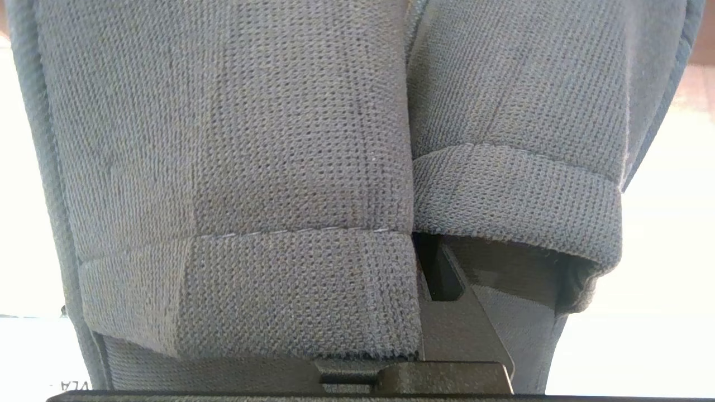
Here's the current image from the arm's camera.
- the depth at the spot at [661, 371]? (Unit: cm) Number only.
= 63
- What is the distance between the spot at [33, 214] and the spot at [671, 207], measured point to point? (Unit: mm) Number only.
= 1264
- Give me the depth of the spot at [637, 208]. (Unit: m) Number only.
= 0.71
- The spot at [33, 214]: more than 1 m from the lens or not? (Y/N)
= N.
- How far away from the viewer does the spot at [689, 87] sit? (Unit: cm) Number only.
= 78
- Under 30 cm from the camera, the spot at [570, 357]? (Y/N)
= N.
